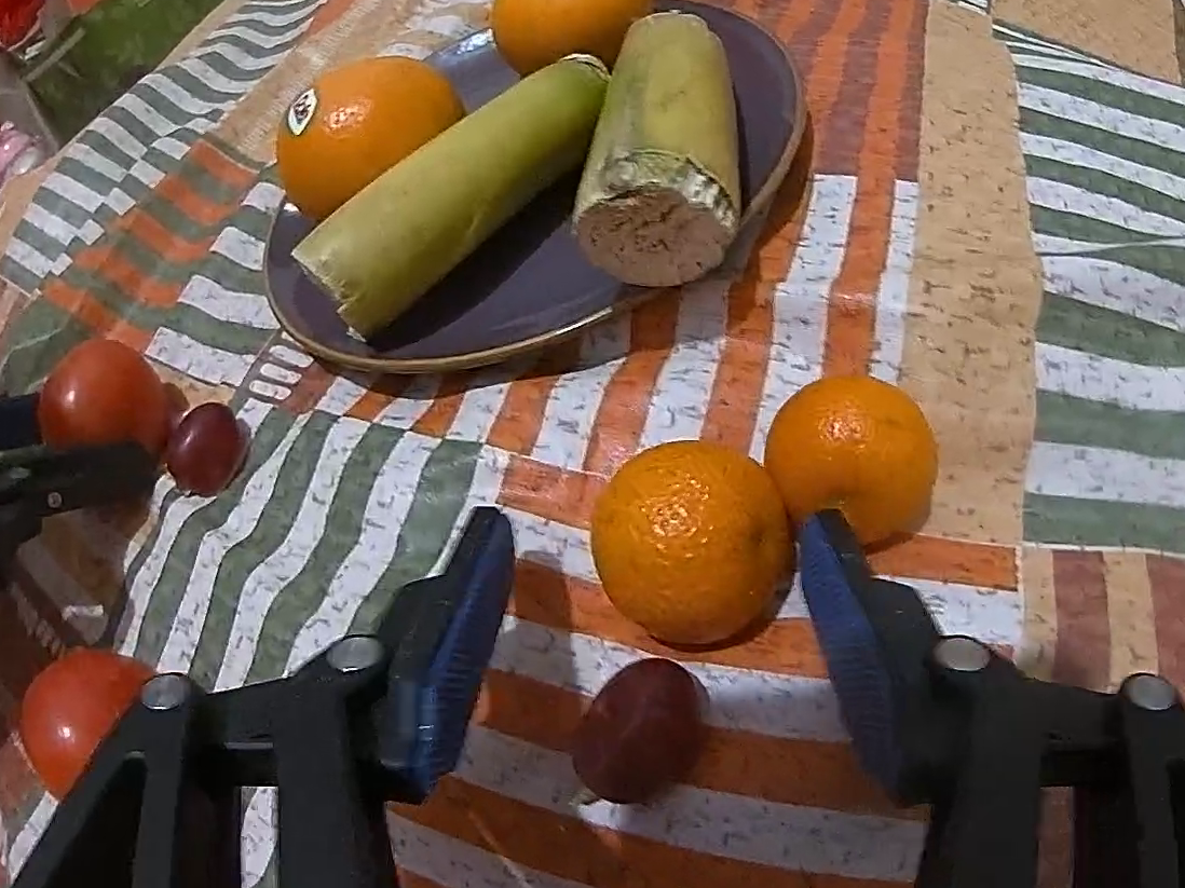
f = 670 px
Not the length, the width: how wide is the small orange (mm)? Roughly is fine. Number only. Answer: 35
Depth to the sticker, please. Use mm. Roughly is fine. Number only. Answer: 178
Which of the dark plate and the small orange is the camera farther from? Answer: dark plate
